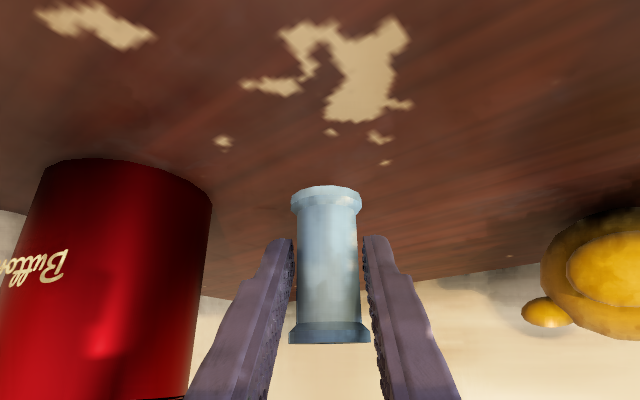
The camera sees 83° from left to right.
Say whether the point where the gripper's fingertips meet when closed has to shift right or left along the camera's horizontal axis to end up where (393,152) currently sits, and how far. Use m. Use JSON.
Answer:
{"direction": "right", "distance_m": 0.035}

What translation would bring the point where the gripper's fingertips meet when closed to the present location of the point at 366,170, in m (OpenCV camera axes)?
(0.023, -0.041, 0.039)

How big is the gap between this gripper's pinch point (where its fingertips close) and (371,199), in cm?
8.3

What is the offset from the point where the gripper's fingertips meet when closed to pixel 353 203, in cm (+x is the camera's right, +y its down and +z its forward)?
(1.0, -2.3, -1.4)

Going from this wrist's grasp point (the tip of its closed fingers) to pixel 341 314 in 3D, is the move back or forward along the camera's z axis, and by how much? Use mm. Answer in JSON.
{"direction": "back", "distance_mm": 34}

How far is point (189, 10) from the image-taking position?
4.49 inches

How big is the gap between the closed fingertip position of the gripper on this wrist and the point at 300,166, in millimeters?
57

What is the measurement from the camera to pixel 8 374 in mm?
147

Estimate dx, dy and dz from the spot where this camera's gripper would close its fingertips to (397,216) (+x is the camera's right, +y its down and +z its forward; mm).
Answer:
(53, -13, 99)

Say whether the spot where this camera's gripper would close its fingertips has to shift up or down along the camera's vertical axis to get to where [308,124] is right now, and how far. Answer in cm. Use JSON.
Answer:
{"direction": "up", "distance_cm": 6.0}

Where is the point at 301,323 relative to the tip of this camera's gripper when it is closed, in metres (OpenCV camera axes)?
(-0.011, 0.022, -0.031)

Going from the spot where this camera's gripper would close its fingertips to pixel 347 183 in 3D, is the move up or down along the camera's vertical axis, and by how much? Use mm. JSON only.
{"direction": "up", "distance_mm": 35}

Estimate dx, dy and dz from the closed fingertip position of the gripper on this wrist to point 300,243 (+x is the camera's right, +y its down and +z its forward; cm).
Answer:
(-1.2, -0.7, -1.8)

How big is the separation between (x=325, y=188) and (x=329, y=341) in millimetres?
59

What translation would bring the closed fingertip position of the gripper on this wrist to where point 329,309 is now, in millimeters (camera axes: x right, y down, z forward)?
(0, 15, -34)

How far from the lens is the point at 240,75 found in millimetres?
139

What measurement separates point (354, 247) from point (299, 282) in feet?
0.086

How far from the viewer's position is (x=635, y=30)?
0.399 ft

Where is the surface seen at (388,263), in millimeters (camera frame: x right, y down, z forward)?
(26, 24, 135)

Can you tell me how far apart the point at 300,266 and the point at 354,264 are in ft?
0.071
